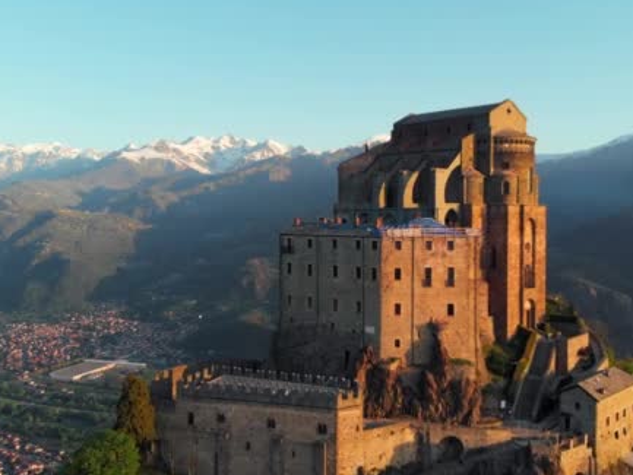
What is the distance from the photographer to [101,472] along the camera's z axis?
60503 mm

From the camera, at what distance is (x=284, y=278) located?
75761 mm

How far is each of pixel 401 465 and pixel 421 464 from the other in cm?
201

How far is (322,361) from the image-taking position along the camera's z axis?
71.4m

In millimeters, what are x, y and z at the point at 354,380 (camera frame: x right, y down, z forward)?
(3030, 11393, 63366)

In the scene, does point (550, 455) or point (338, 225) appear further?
point (338, 225)

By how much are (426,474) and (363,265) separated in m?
18.1

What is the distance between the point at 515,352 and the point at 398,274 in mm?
16854

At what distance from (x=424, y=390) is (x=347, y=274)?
1211cm

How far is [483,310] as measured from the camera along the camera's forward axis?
76977mm

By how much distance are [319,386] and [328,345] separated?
8877 millimetres

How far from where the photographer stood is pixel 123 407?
2481 inches

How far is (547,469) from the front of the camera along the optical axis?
6122 centimetres

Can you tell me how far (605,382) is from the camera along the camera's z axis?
71.7 meters

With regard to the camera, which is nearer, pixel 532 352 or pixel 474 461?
pixel 474 461

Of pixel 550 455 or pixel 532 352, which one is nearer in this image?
pixel 550 455

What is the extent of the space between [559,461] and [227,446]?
2614 cm

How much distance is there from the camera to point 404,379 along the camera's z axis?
68493mm

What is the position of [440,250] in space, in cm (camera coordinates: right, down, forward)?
(1094, 116, 6985)

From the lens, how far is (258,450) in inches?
2375

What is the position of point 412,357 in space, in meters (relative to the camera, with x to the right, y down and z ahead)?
(8.42, 10.46, 69.34)
